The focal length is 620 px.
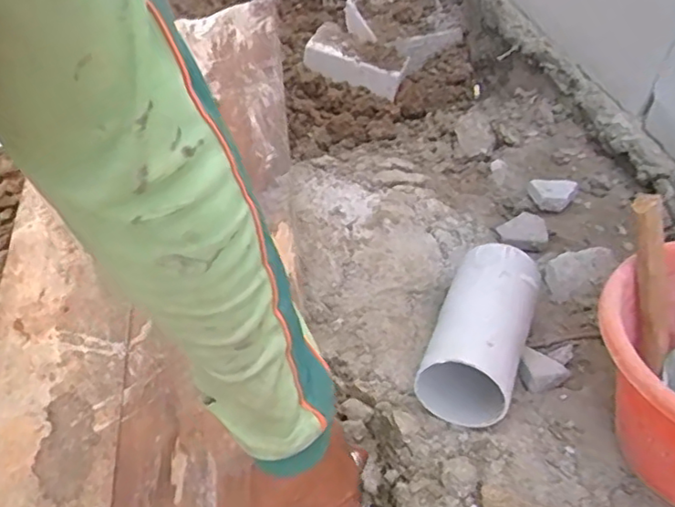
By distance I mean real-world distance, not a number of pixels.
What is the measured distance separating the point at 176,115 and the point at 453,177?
68.8cm

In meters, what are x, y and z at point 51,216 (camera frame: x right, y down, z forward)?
(-0.375, -0.048, 0.818)

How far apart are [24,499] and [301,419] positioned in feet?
1.18

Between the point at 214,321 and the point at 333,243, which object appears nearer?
the point at 214,321

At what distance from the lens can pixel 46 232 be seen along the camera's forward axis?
0.81 metres

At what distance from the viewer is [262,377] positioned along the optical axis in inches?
15.48

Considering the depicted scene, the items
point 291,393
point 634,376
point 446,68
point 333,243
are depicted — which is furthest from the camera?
point 446,68

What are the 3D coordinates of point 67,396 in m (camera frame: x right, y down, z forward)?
(-0.288, 0.152, 0.667)

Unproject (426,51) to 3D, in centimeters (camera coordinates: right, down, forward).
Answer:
(18.0, -40.9, 126.5)

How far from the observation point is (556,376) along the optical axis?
0.67 metres

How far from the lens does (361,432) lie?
603 millimetres

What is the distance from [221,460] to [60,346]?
0.821 feet

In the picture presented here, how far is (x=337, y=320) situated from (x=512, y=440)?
0.23 m

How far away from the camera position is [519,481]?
1.900ft

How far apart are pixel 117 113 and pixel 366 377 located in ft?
1.53

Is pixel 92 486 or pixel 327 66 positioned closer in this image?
pixel 92 486

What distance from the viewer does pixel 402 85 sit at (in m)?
1.26

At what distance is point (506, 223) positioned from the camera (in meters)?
0.82

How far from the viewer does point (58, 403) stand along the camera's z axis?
66.3 cm

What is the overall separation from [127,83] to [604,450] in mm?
560

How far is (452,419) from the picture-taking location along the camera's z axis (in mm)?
612

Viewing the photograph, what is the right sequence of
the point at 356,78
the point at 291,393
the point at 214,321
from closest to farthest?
the point at 214,321
the point at 291,393
the point at 356,78

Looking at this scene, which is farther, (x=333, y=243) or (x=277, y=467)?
(x=333, y=243)
